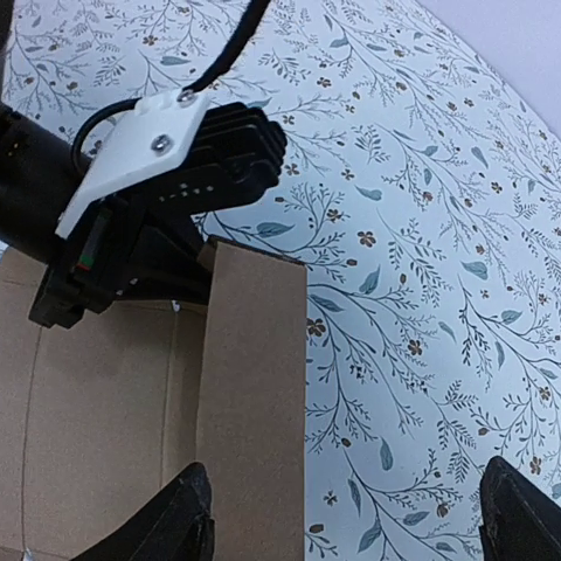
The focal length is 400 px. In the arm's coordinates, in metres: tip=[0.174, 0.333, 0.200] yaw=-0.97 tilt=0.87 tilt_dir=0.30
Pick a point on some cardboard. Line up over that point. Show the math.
Cardboard: pixel (88, 415)
Going straight down, the gripper lands at: (290, 464)
Gap right in the image: about -0.116 m
Gap up in the image: about 0.014 m
Image right, in the arm's axes = (cos(yaw), sin(yaw)) = (cos(-0.97), sin(-0.97)) = (0.565, -0.825)
Image up, in the arm's axes = (-sin(yaw), cos(yaw)) = (0.825, 0.565)
Move = gap right * image right + gap up * image up = -0.116 * (0.565, -0.825) + 0.014 * (0.825, 0.565) = (-0.054, 0.104) m
New position = tip + move = (0.174, 0.333) + (-0.054, 0.104) = (0.120, 0.437) m
Length of the move = sqrt((-0.054)^2 + 0.104^2) = 0.117 m
Lined up to begin with (within 0.02 m)? 0.117 >= 0.02, so no
